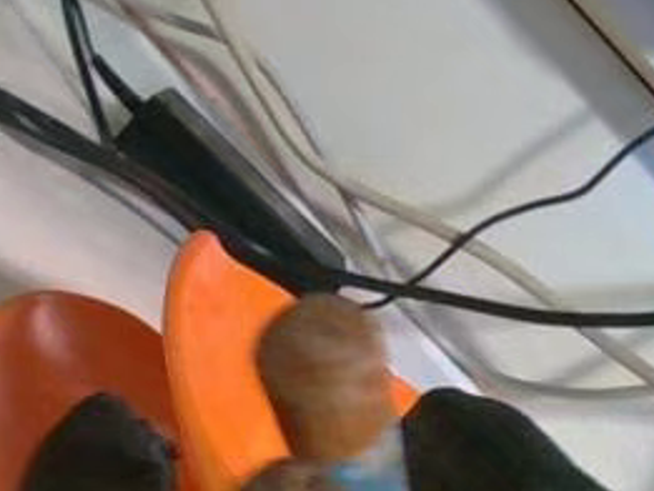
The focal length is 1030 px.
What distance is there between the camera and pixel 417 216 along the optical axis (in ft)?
1.75

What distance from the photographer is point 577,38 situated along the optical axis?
0.54 meters

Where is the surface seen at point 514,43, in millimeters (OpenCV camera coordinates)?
(92, -98, 540)

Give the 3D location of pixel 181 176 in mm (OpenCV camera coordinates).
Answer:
(-70, -32, 492)

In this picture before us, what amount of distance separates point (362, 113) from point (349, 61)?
0.03 meters

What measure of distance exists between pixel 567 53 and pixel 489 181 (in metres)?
0.07

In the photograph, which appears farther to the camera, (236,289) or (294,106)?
(294,106)

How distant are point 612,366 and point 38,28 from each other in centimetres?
34.4

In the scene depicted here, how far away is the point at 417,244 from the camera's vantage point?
54.3 centimetres

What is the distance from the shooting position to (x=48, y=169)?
0.40 m

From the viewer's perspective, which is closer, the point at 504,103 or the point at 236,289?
the point at 236,289

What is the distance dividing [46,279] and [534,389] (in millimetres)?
324

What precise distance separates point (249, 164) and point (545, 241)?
0.16 meters

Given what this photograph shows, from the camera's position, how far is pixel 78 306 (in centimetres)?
25.2

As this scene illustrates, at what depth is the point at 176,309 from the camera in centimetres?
19.6

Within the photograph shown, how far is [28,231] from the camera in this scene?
13.21 inches

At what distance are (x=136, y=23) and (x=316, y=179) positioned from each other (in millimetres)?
126

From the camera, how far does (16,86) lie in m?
0.43

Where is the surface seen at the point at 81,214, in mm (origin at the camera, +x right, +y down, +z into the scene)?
(-94, -11, 388)

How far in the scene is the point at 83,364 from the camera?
24.1 cm
